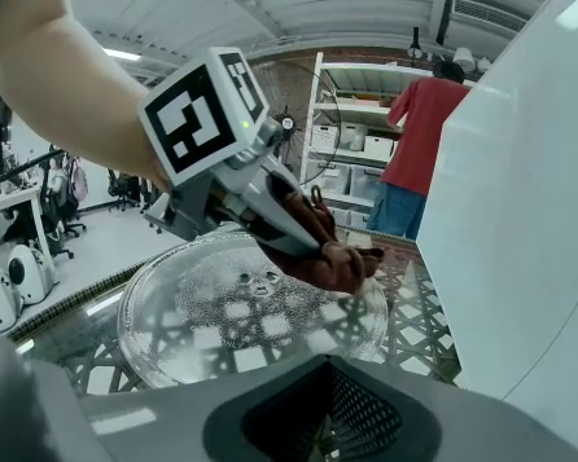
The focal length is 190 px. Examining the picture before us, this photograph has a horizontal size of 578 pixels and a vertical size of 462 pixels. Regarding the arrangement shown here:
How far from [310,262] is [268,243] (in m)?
0.044

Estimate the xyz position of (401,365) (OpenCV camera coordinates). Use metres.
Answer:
(0.085, 0.106, 0.115)

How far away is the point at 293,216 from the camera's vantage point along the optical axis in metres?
0.194

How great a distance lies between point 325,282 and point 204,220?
0.412 feet

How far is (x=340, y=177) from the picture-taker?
71.61 inches

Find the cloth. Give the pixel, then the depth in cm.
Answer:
(338, 263), 16.4 cm

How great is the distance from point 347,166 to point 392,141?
1.477 feet

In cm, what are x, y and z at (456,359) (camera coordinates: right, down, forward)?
(14.5, 11.1, 10.9)

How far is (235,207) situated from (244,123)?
6.8 centimetres

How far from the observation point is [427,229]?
275mm

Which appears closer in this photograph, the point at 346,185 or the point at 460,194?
the point at 460,194

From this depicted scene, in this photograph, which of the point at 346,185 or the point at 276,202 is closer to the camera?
the point at 276,202

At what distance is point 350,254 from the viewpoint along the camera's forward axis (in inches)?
6.41

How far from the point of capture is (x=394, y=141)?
1516 mm

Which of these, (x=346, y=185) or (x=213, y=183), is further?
(x=346, y=185)

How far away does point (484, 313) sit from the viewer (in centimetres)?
7.5

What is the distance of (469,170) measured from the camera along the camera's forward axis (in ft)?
0.481

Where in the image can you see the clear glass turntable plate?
(217, 311)

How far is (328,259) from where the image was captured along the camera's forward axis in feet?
0.593
